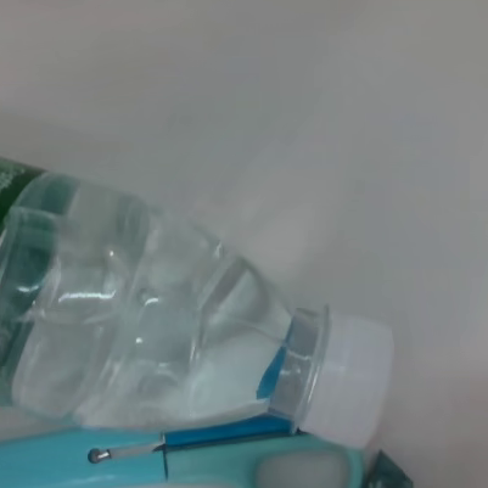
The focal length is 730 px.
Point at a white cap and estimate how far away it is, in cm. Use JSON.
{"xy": [348, 394], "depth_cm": 17.9}
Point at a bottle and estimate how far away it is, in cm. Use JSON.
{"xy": [37, 291], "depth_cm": 16.7}
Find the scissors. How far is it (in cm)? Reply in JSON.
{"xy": [69, 461], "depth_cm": 20.3}
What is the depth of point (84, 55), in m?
0.24
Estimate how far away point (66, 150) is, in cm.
23.5
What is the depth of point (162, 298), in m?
0.17
